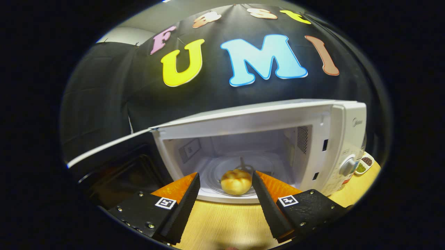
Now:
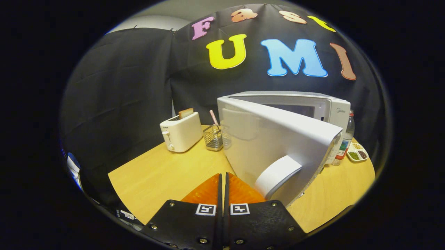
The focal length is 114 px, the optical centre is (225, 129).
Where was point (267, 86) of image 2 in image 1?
[232, 100]
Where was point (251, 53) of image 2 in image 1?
[210, 61]
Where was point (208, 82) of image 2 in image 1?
[161, 104]
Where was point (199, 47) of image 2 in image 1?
[154, 62]
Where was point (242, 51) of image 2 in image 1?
[198, 59]
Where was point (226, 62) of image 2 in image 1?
[180, 76]
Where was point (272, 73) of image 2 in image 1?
[236, 83]
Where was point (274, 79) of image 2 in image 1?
[239, 90]
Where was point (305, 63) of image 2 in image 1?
[277, 63]
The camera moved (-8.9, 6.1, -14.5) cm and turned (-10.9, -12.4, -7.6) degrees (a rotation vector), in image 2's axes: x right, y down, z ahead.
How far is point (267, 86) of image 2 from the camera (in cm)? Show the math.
In image 1: (232, 100)
Lens distortion: too large to triangulate
Depth by eye ≈ 56.7 cm
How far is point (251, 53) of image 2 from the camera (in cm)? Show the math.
In image 1: (210, 61)
Lens distortion: too large to triangulate
Depth by eye ≈ 52.0 cm
